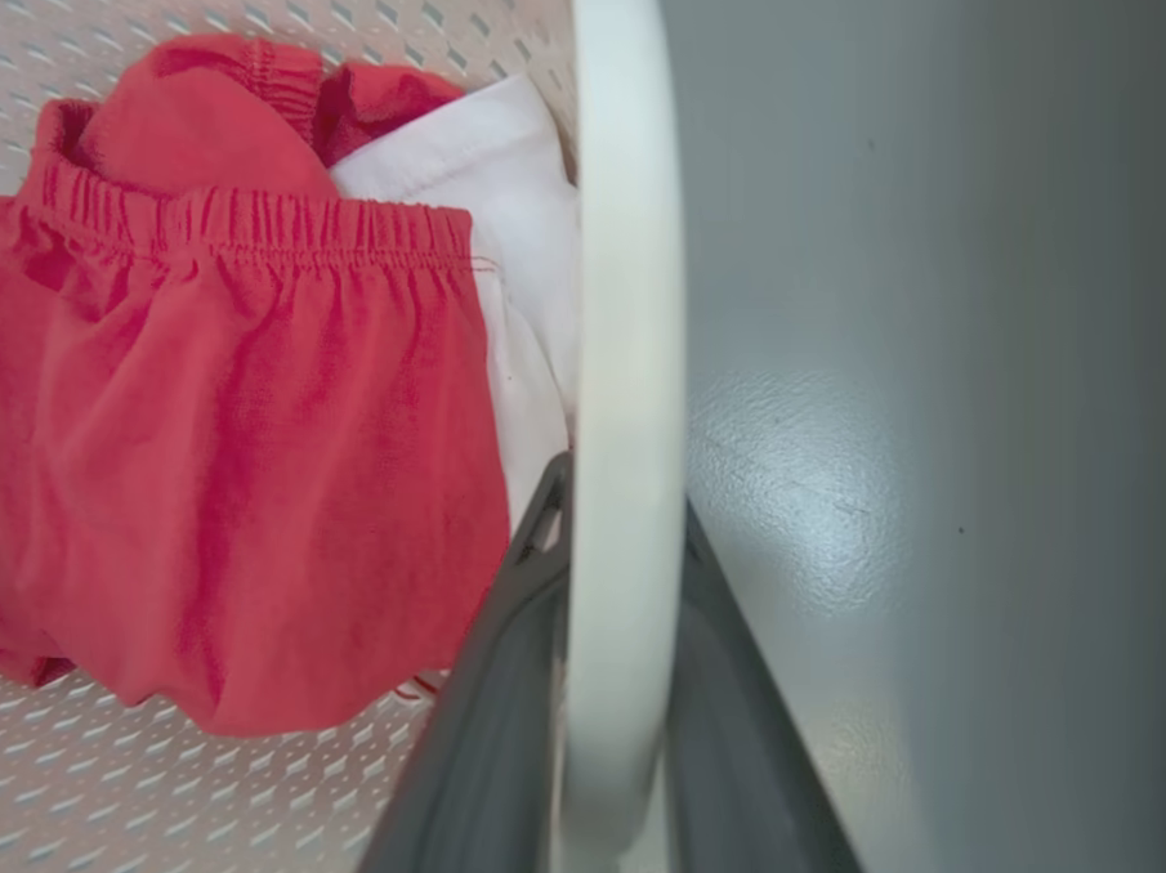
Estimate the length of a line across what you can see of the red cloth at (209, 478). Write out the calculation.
Real size ≈ 17.0 cm
Endpoints: (199, 35), (215, 732)
Size in the image = √((215 - 199)² + (732 - 35)²) = 697 px
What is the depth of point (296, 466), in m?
0.145
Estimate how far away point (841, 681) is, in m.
0.194
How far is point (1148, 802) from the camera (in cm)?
17.4
